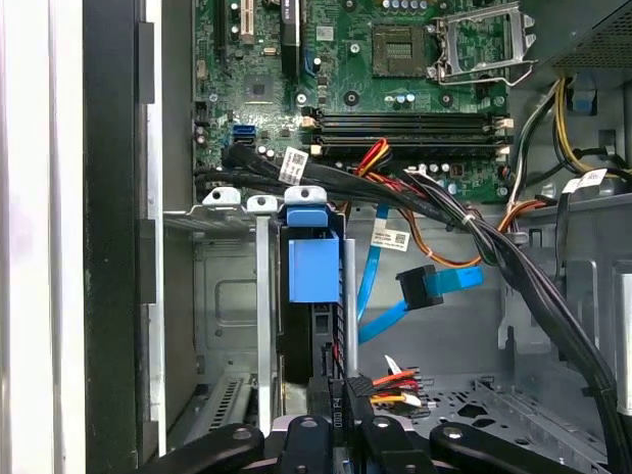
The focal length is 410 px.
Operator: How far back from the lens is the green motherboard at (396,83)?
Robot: 318mm
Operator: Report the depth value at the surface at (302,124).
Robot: 293mm
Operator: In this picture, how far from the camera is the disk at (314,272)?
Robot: 168mm
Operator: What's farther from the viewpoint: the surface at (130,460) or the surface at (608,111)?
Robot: The surface at (608,111)
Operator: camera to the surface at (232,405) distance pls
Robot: 250mm
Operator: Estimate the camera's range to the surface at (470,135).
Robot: 314mm
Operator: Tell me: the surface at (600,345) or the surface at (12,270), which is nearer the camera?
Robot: The surface at (600,345)
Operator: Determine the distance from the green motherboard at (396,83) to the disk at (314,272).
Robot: 212mm
